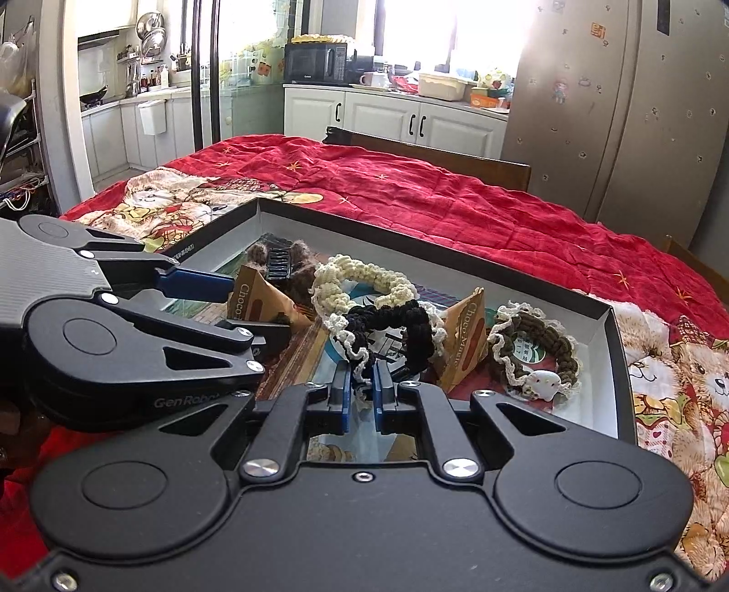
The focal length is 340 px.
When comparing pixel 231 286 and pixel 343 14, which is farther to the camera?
pixel 343 14

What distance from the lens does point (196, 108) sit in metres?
1.47

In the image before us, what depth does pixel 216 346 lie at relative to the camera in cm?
11.9

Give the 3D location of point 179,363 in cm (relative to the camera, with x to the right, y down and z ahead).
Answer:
(-5.9, 2.5, 9.6)

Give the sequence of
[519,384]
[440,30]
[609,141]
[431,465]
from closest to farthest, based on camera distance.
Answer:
[431,465] < [519,384] < [609,141] < [440,30]

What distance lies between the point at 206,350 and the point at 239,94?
211.4cm

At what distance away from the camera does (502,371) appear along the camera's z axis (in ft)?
0.61

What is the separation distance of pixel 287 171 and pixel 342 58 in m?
1.55

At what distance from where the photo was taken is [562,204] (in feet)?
3.61

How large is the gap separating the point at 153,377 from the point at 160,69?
3940mm

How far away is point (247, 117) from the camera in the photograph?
72.70 inches

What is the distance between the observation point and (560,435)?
6.0 cm

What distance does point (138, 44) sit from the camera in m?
2.30

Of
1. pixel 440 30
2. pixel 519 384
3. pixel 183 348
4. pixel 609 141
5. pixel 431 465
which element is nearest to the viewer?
pixel 431 465

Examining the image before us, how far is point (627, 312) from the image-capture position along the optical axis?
0.816ft

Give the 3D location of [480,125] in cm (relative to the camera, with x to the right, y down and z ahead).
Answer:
(56.5, -77.3, 142.8)

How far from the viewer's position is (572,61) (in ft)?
2.68

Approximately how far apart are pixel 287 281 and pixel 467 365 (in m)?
0.12

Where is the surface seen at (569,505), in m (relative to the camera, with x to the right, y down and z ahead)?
(0.034, 0.036, 0.039)

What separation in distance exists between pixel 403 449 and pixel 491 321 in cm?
11.6

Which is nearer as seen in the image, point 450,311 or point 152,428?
point 152,428

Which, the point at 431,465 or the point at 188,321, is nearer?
the point at 431,465

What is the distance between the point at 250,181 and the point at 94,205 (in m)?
0.24
